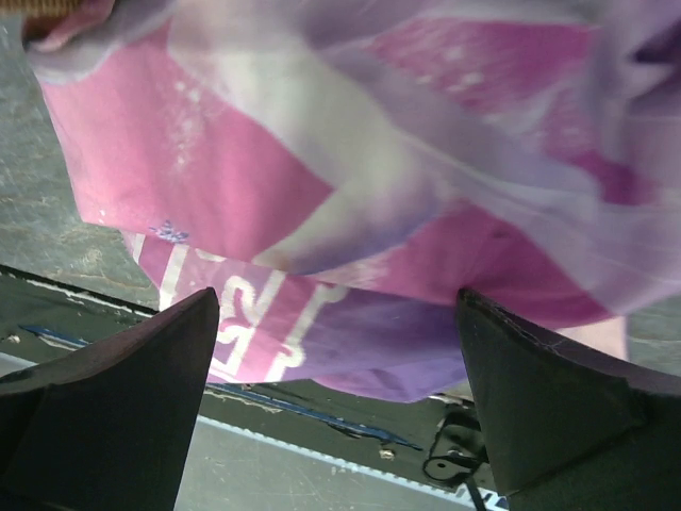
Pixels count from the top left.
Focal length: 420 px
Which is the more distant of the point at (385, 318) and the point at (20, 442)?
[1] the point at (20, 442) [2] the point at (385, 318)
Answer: 2
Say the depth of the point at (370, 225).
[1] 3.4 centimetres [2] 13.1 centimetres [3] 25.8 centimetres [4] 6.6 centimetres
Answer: 2
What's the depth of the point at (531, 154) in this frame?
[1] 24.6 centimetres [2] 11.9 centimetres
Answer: 2
